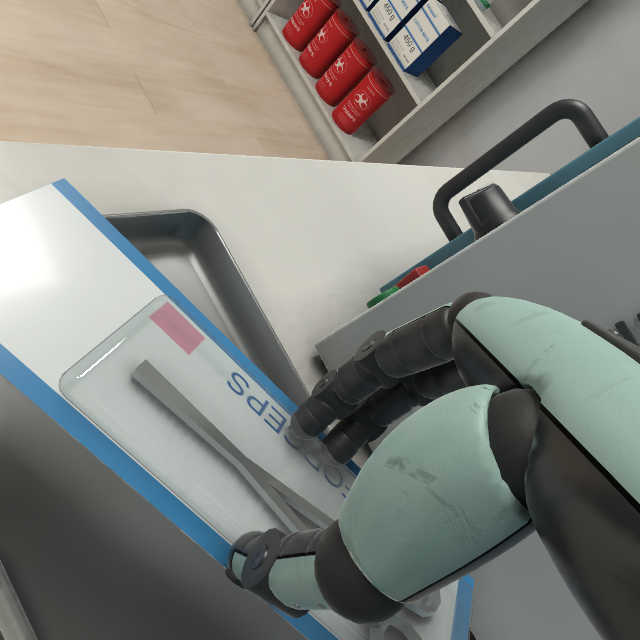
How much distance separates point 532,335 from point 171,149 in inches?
67.62

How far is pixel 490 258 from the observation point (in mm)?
226

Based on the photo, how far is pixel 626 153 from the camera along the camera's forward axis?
0.187 meters

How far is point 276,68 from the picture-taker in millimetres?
2404

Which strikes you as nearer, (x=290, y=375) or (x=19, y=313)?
(x=19, y=313)

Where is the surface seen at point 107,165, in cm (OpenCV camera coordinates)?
(-11.6, -8.4, 26.6)

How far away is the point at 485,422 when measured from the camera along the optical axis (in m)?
0.075

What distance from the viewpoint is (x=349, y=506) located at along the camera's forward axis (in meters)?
0.087

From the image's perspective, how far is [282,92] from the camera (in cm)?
233.1

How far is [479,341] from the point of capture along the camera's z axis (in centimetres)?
9.6

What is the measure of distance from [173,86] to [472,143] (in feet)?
4.392

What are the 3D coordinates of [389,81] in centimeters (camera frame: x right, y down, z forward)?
(31.5, -108.2, 222.0)

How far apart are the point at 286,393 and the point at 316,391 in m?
0.103

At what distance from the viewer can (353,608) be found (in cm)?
8.4

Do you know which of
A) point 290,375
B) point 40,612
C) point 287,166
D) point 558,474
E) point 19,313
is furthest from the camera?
point 287,166

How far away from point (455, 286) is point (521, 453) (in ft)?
0.575

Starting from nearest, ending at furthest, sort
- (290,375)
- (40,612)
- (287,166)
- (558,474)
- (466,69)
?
(558,474) → (40,612) → (290,375) → (287,166) → (466,69)

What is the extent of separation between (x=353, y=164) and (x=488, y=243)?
27.8 cm

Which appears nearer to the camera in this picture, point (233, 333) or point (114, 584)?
point (114, 584)

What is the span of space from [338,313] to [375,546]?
0.270 m

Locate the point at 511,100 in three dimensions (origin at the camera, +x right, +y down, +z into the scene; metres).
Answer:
(0.839, -0.961, 2.142)

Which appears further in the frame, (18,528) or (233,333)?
(233,333)

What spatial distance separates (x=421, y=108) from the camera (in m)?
2.026
